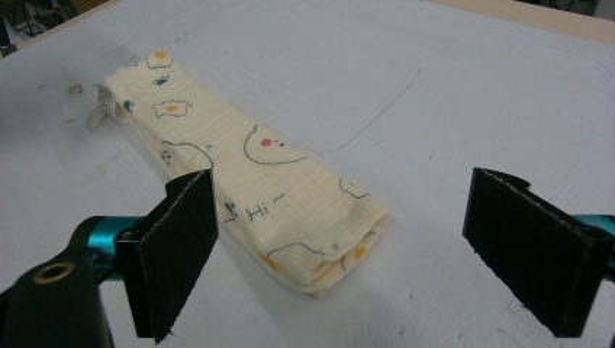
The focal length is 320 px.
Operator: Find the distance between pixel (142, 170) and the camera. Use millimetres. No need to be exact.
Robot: 257 mm
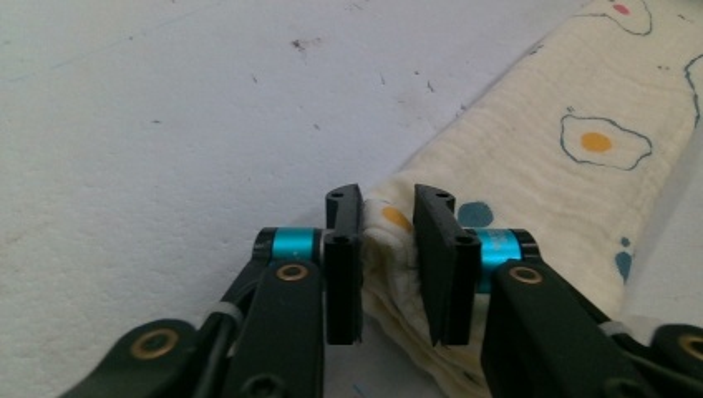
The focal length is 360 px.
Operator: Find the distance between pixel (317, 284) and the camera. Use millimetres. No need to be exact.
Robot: 66 mm
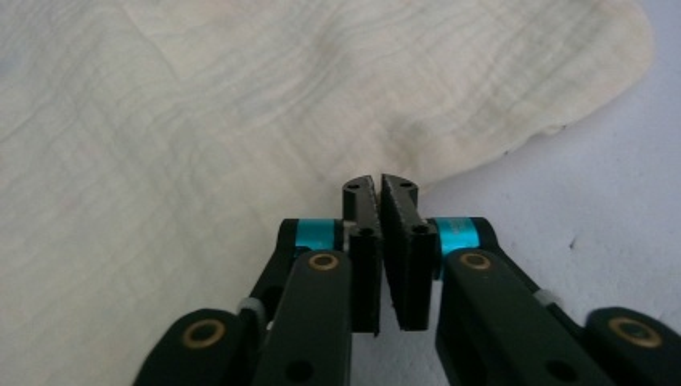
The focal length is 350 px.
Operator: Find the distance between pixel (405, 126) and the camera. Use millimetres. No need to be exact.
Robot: 152 mm
